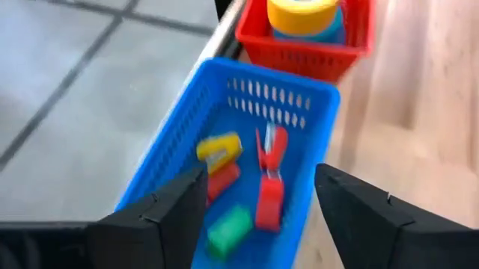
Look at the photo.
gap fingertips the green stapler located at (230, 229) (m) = 0.08
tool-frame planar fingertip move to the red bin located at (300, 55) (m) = right 0.04 / up 0.05
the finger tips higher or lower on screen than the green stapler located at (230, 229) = higher
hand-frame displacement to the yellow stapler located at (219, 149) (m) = left 0.03 / down 0.02 / forward 0.08
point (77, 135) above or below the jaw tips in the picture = above
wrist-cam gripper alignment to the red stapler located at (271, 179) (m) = right 0.01 / down 0.04
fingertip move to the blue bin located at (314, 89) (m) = right 0.04 / up 0.03 / forward 0.08
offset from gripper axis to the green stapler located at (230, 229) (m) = left 0.02 / down 0.06
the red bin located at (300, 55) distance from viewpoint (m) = 0.21
